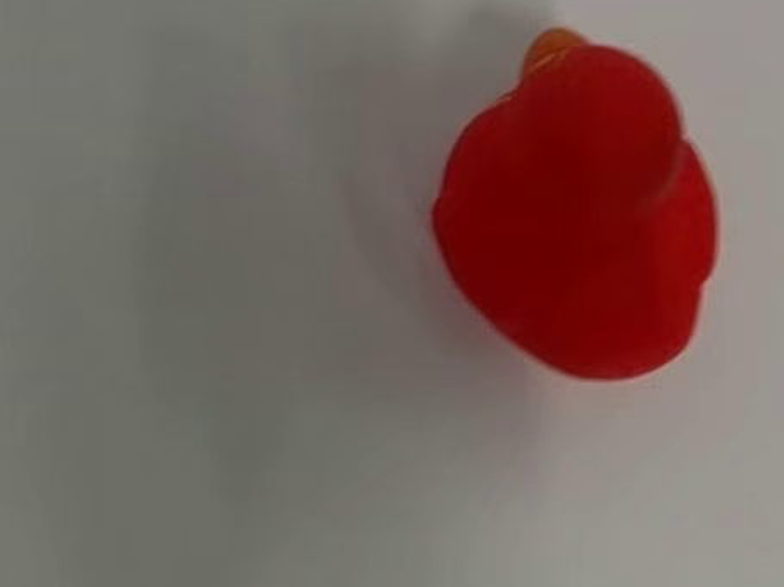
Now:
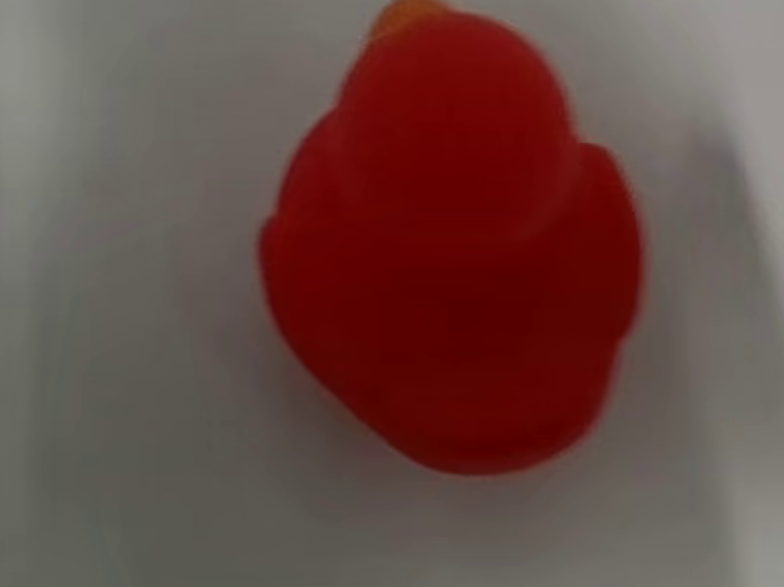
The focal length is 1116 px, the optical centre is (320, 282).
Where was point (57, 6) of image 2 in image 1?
[228, 20]
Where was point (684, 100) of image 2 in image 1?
[715, 89]
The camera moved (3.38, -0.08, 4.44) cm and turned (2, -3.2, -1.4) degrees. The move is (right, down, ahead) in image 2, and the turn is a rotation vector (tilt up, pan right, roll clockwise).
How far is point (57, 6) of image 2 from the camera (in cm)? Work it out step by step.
Match in image 1: (228, 20)
Lens distortion: small
Without the rotation = (228, 20) rotated by (-2, 3.2, 1.4) degrees = (297, 60)
Shift in x = 297 - 57 = 240 px
Pixels from centre = 297 - 320 = -23 px
Depth = (focal length * move right - pixels from centre * move ahead) / shift = (1116 * 3.38 - (-23) * 4.44) / 240 = (3772.08 - (-102.12)) / 240 = 3874.2 / 240 = 16.1 cm
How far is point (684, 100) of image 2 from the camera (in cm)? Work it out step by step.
Match in image 1: (715, 89)
Lens distortion: small
Without the rotation = (715, 89) rotated by (-2, 3.2, 1.4) degrees = (789, 136)
Shift in x = 789 - 684 = 105 px
Pixels from centre = 789 - 320 = 469 px
Depth = (focal length * move right - pixels from centre * move ahead) / shift = (1116 * 3.38 - 469 * 4.44) / 105 = (3772.08 - 2082.36) / 105 = 1689.72 / 105 = 16.1 cm
